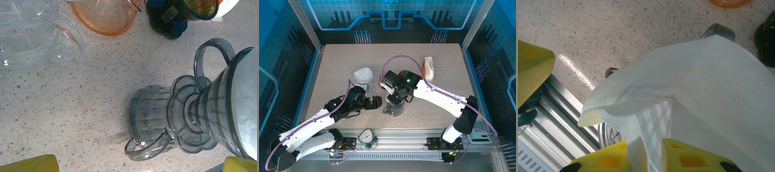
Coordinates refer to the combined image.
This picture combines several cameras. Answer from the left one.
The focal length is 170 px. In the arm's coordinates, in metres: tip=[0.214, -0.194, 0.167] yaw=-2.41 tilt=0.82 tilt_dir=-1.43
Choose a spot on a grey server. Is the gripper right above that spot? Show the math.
Grey server: at (148, 113)
Spot straight below the gripper: (80, 146)
Gap right in the image ~ 0.073 m
Gap up in the image ~ 0.042 m
Image right, in the arm's axes = (cos(yaw), sin(yaw)) = (cos(-2.41), sin(-2.41)) = (-0.744, -0.668)
Image up, in the arm's axes = (-sin(yaw), cos(yaw)) = (0.668, -0.744)
Move = gap right * image right + gap up * image up = 0.073 * (-0.744, -0.668) + 0.042 * (0.668, -0.744) = (-0.026, -0.080) m
Goal = tip + move = (0.214, -0.194) + (-0.026, -0.080) = (0.188, -0.274) m
Distance to move = sqrt((-0.026)**2 + (-0.080)**2) = 0.084 m
Lined up (within 0.02 m)? 0.084 >= 0.02, so no
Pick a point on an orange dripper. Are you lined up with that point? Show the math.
Orange dripper: at (105, 17)
Spot straight below the gripper: (80, 146)
Gap right in the image ~ 0.025 m
Gap up in the image ~ 0.201 m
Image right, in the arm's axes = (cos(yaw), sin(yaw)) = (cos(-2.41), sin(-2.41)) = (-0.744, -0.668)
Image up, in the arm's axes = (-sin(yaw), cos(yaw)) = (0.668, -0.744)
Move = gap right * image right + gap up * image up = 0.025 * (-0.744, -0.668) + 0.201 * (0.668, -0.744) = (0.116, -0.166) m
Goal = tip + move = (0.214, -0.194) + (0.116, -0.166) = (0.330, -0.360) m
Distance to move = sqrt(0.116**2 + (-0.166)**2) = 0.203 m
Lined up (within 0.02 m)? 0.203 >= 0.02, so no
